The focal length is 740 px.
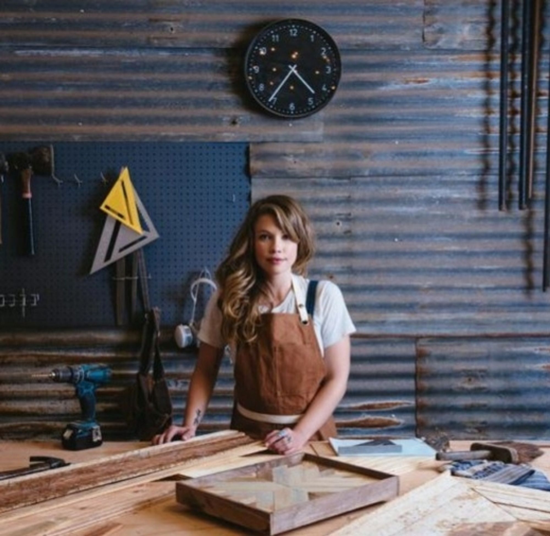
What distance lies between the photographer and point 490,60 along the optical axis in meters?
3.87

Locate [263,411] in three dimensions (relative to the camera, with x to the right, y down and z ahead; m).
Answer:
(-0.04, 0.52, 2.67)

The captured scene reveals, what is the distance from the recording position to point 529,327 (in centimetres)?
390

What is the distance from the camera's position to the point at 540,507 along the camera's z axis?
5.51ft

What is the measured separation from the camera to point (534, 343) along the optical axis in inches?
154

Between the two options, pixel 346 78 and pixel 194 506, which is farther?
pixel 346 78

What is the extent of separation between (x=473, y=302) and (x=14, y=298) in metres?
2.38

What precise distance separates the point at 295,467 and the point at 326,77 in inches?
95.7

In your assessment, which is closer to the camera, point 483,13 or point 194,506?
point 194,506

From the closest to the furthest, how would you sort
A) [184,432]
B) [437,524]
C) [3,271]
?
[437,524], [184,432], [3,271]

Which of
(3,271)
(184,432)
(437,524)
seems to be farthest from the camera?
(3,271)

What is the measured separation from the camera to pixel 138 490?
1.80 m

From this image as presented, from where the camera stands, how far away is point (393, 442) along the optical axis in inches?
86.8

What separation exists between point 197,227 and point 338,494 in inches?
93.8

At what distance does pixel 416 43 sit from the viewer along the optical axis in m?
3.84

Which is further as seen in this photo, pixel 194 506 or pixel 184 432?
pixel 184 432

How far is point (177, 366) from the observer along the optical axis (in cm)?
382

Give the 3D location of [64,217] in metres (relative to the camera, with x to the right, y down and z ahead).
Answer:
(-1.08, -0.26, 3.76)

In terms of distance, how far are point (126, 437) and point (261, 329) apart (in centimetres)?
147

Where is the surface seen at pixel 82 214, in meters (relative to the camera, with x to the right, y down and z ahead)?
(-0.98, -0.27, 3.77)

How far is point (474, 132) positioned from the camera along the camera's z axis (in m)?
3.88

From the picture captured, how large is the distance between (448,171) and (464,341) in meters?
0.90

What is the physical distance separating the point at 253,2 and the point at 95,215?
4.45ft
